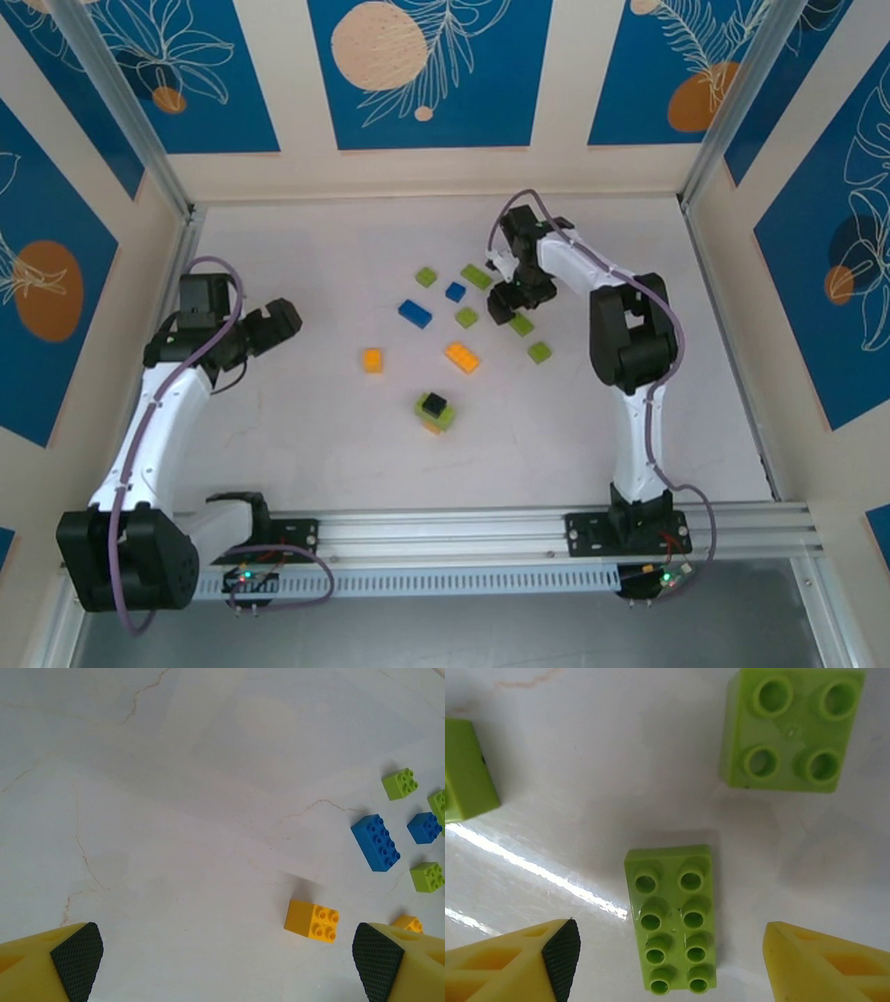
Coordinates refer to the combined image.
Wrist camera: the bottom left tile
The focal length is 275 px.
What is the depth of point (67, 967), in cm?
7.6
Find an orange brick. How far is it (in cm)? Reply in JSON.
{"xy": [311, 919], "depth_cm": 25.3}
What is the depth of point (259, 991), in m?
0.27
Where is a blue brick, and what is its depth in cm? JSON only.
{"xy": [375, 843], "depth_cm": 31.8}
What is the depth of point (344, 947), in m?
0.31
